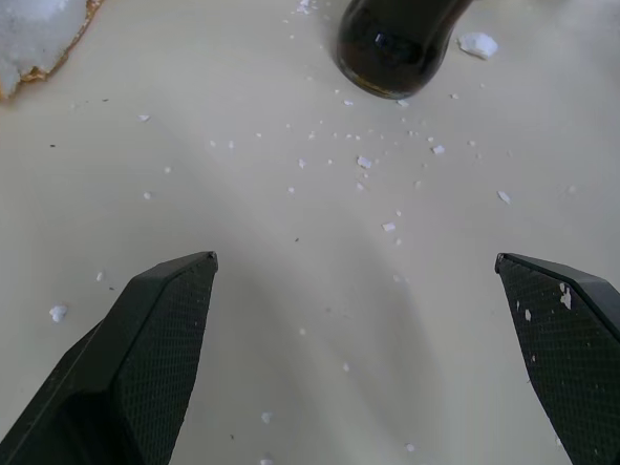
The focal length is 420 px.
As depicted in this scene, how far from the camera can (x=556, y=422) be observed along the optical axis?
0.251 ft

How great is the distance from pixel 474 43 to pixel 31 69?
0.823 feet

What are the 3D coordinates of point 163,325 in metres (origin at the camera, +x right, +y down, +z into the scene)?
(-0.025, 0.016, 0.072)

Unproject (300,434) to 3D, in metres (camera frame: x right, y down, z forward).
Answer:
(-0.003, 0.062, 0.127)

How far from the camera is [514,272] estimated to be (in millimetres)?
95

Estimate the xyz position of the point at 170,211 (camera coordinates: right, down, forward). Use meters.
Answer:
(-0.051, -0.008, 0.153)

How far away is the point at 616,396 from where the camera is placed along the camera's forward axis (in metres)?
0.061

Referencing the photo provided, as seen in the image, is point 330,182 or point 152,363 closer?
point 152,363

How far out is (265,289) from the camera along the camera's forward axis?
147 mm

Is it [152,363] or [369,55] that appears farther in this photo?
[369,55]

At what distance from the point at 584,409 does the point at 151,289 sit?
78mm

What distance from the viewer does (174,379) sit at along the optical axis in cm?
7.6

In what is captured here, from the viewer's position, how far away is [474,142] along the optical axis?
226mm

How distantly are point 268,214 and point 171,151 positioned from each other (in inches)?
1.83

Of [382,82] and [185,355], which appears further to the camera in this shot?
[382,82]

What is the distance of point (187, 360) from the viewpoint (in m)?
0.082

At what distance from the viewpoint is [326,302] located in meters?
0.152

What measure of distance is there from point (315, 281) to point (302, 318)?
0.016 metres

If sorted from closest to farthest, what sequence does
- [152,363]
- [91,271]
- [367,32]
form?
[152,363]
[91,271]
[367,32]

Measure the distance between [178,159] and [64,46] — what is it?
7.4cm

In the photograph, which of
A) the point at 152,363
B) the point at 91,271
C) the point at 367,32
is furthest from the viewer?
the point at 367,32

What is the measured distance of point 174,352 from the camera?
7.6 centimetres
